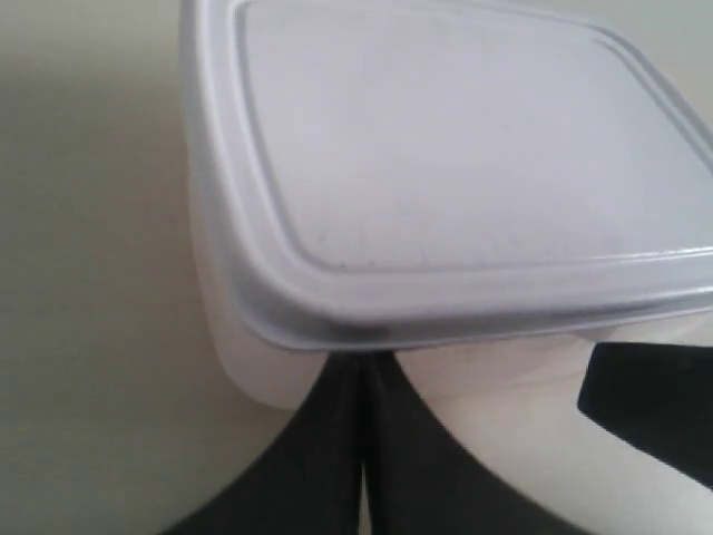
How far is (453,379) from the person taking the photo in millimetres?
177

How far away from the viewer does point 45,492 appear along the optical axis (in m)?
0.14

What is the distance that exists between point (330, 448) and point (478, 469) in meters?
0.02

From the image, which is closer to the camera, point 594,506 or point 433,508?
point 433,508

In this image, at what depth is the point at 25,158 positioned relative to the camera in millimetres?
183

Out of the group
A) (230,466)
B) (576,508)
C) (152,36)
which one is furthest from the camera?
(152,36)

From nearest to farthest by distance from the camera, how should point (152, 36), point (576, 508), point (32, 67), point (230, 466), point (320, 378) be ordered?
point (320, 378) < point (230, 466) < point (576, 508) < point (32, 67) < point (152, 36)

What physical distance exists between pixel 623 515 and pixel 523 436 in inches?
1.55

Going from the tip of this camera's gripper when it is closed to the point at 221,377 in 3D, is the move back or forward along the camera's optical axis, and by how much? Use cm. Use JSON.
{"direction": "forward", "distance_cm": 4.4}

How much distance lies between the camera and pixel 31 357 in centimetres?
15.0

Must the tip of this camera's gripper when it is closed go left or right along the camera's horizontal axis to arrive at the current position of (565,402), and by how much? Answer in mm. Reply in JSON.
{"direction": "right", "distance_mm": 74}

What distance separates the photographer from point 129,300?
6.59 inches

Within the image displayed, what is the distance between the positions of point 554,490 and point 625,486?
0.03 meters

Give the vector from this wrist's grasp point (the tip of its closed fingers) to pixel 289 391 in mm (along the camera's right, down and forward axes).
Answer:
(-21, 12, 44)

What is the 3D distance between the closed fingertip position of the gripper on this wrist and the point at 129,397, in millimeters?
72

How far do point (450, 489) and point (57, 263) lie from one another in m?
0.14

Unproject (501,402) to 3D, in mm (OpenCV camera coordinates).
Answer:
(51, 55, 189)

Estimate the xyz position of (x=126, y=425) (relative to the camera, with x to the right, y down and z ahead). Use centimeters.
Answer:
(-6.1, 4.9, 14.8)

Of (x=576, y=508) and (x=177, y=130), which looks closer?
(x=576, y=508)

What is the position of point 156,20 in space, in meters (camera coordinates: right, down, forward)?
(-0.086, -0.096, 0.239)

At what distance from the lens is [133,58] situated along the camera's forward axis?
8.76 inches

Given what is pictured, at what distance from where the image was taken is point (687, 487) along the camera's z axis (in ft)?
0.64

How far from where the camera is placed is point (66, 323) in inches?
6.22

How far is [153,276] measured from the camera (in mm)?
174

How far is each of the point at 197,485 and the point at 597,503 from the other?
0.414 feet

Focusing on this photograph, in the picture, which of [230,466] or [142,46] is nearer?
[230,466]
